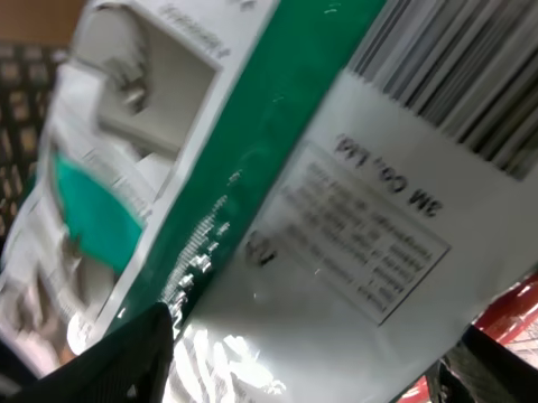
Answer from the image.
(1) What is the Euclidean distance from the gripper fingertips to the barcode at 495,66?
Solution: about 3.0 in
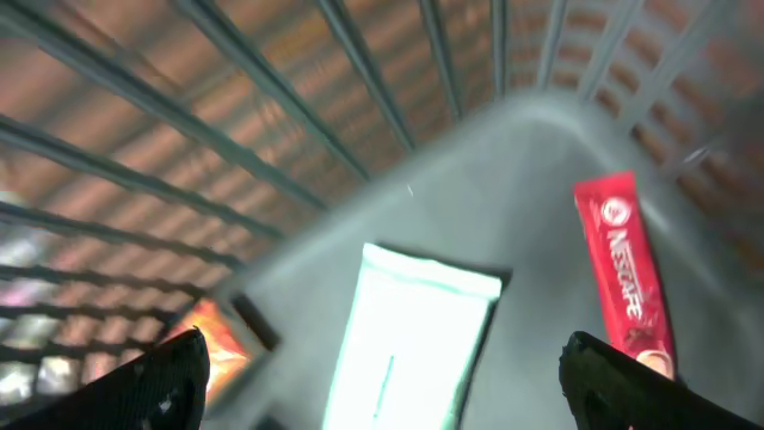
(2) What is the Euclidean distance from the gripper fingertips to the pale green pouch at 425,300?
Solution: about 6.8 in
